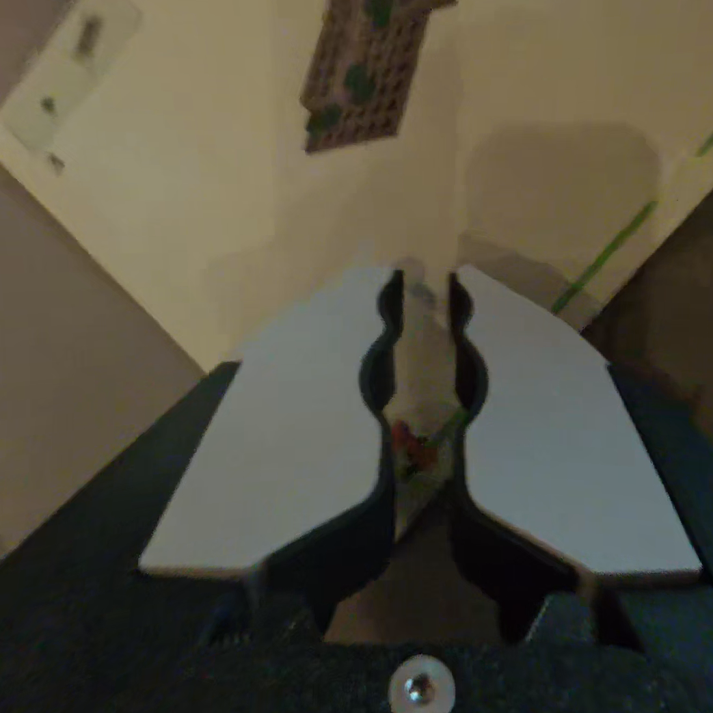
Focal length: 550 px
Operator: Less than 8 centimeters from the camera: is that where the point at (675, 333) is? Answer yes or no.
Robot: No
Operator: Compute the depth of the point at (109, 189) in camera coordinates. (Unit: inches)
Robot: 6.7 inches
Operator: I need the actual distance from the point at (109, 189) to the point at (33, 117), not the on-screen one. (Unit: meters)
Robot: 0.038 meters
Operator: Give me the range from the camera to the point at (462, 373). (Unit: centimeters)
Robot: 10.4 centimeters
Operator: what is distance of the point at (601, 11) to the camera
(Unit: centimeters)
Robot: 12.3 centimeters
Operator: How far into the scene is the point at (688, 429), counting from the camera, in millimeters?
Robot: 77 millimeters
